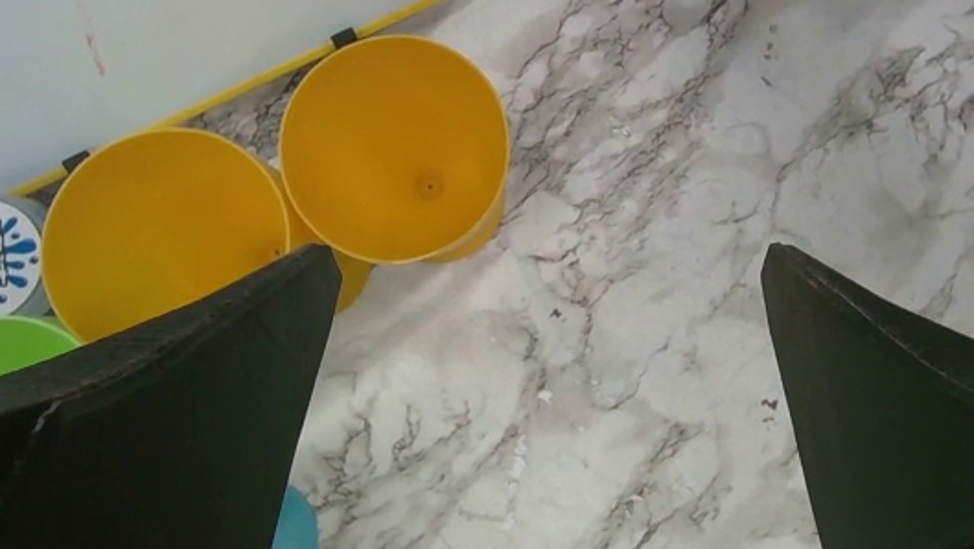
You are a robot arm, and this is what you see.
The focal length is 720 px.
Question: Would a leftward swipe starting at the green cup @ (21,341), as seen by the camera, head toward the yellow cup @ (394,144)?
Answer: no

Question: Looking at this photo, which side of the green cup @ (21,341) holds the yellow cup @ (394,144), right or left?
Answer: right

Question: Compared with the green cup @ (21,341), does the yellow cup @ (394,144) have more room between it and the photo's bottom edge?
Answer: yes

